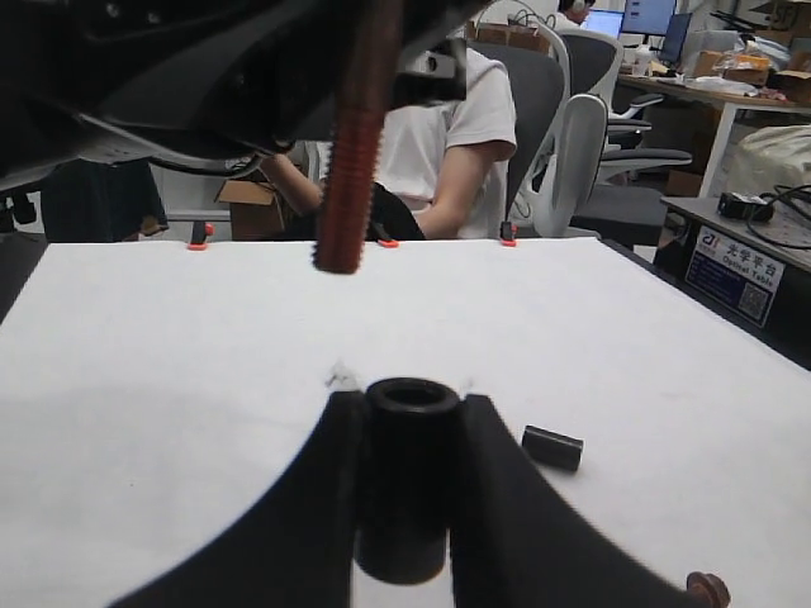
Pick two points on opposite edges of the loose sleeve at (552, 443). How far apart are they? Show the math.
Actual size ≈ 2.0 cm
Edge pixels: (546, 465), (556, 431)
Size in the image = √((556 − 546)² + (465 − 431)²) = 35 px
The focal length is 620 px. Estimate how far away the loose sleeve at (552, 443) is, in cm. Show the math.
Distance from the camera = focal length × actual size ÷ size in the image = 620 × 2.0 ÷ 35 = 35.4 cm
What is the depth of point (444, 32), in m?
0.12
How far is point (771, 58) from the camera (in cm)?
305.9
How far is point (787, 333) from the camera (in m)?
0.59
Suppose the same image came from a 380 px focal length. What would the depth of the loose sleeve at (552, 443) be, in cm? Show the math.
Distance from the camera = focal length × actual size ÷ size in the image = 380 × 2.0 ÷ 35 = 21.7 cm
